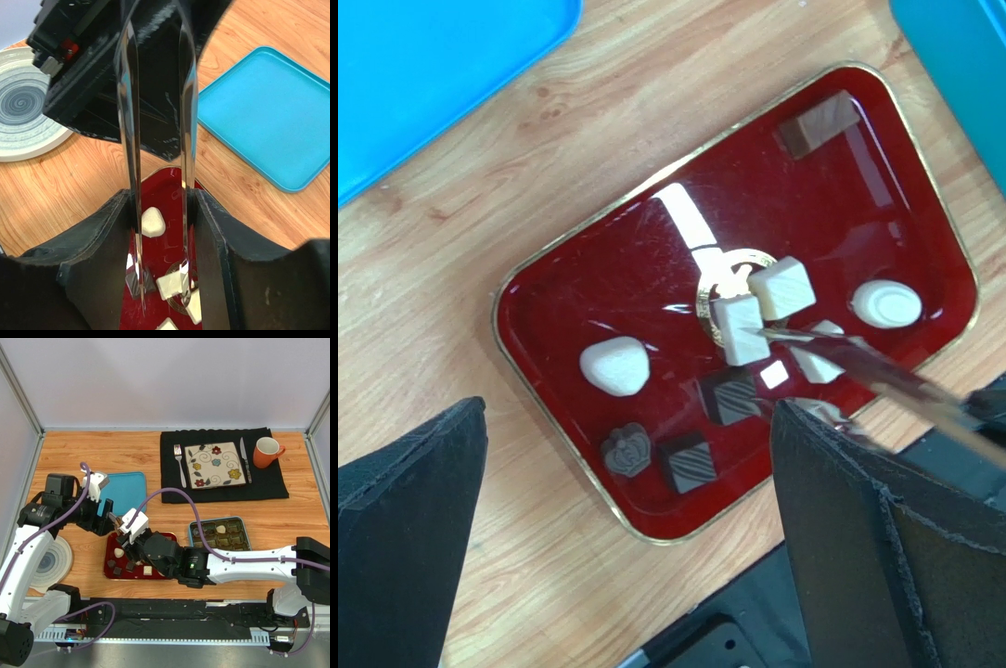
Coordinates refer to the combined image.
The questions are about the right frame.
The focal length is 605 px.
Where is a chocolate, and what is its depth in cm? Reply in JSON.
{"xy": [614, 365], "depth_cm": 29.7}
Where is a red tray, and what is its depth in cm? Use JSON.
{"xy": [586, 278], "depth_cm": 30.5}
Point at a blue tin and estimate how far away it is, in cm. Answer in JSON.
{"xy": [990, 125], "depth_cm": 32.5}
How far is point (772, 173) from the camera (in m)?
0.32
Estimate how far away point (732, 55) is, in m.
0.31
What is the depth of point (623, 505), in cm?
31.1
